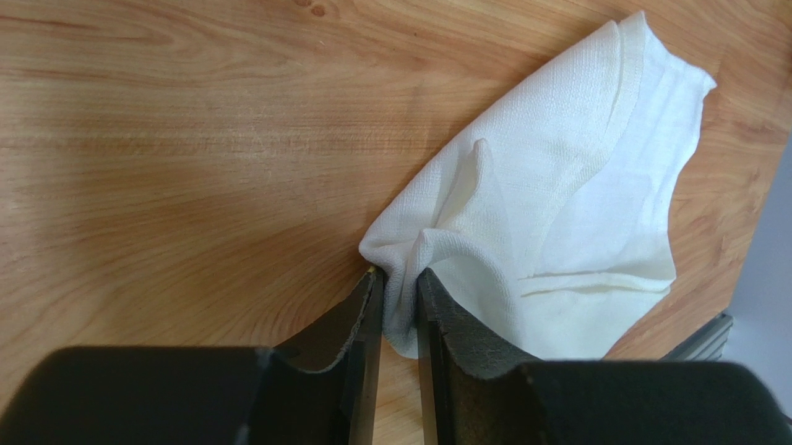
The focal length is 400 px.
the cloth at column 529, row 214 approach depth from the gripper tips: 5.4 cm.
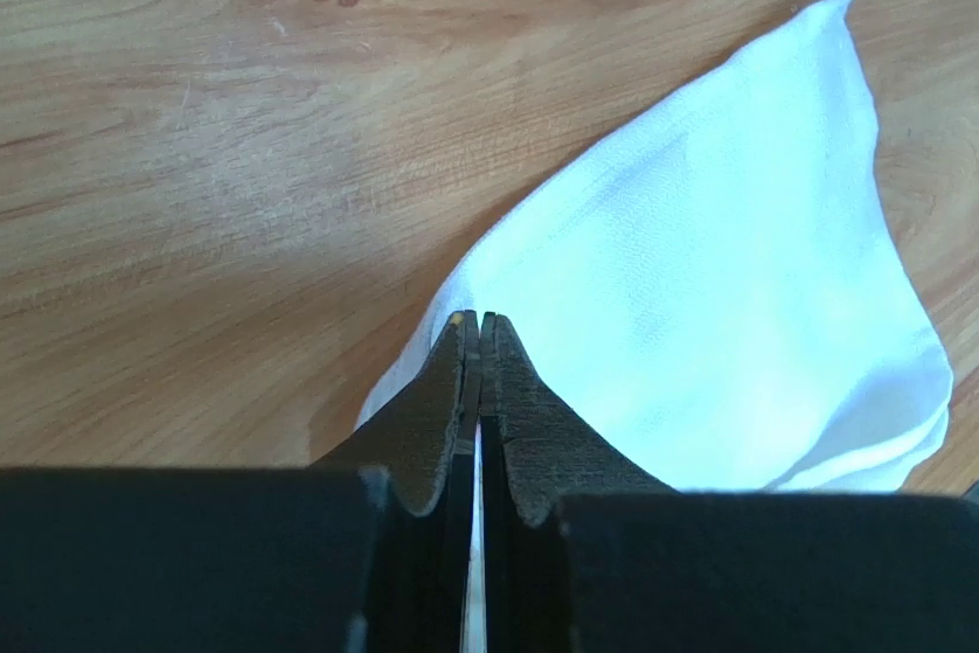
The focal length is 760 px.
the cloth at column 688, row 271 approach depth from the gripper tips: 4.7 cm.
